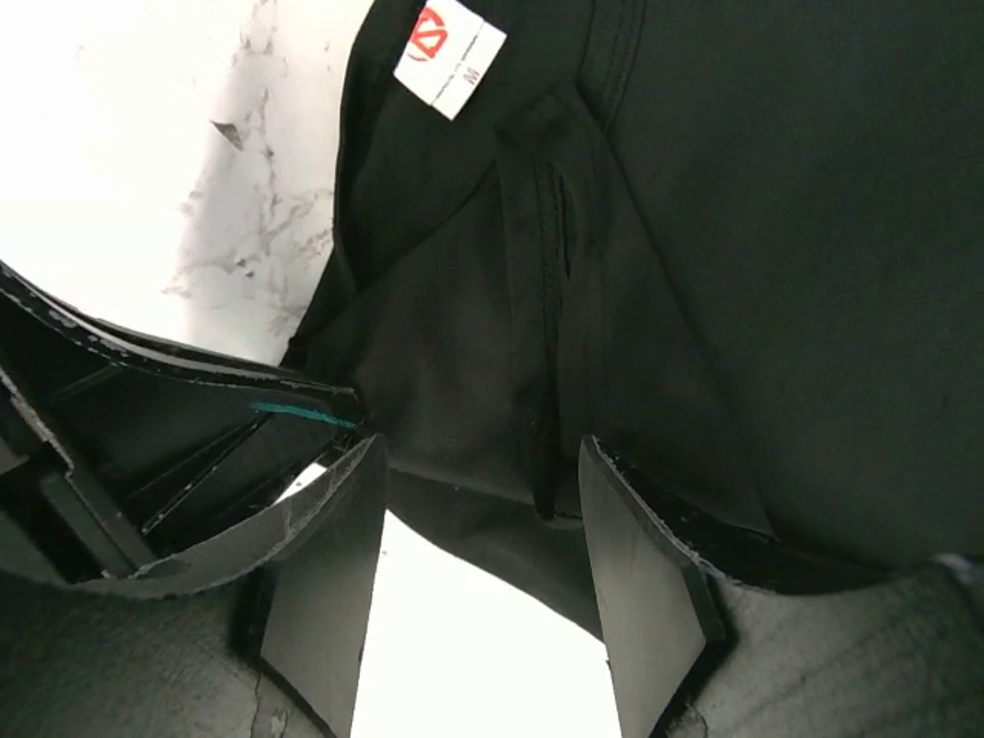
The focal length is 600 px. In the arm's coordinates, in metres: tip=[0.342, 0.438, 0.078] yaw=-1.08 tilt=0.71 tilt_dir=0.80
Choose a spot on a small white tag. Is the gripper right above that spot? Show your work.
Small white tag: at (452, 46)
Spot straight below the gripper: (520, 405)
Gap right in the picture ≈ -0.022 m
Gap up in the picture ≈ 0.112 m
Picture right, in the arm's axes = (cos(yaw), sin(yaw)) = (cos(-1.08), sin(-1.08)) = (0.471, -0.882)
Picture up, in the arm's axes = (-sin(yaw), cos(yaw)) = (0.882, 0.471)
Move = gap right × picture right + gap up × picture up = -0.022 × (0.471, -0.882) + 0.112 × (0.882, 0.471) = (0.088, 0.072) m
Goal = tip + move = (0.342, 0.438) + (0.088, 0.072) = (0.430, 0.510) m
Length of the move = √(0.088² + 0.072²) = 0.114 m
Lined up (within 0.02 m)? 0.114 ≥ 0.02, so no
